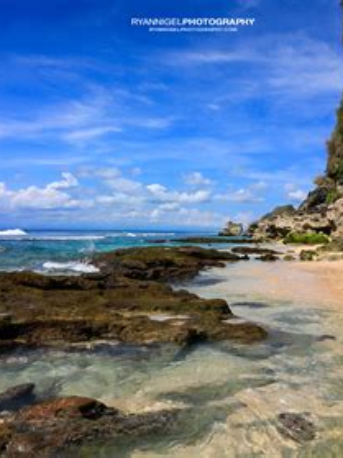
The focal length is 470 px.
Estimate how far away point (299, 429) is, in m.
4.656
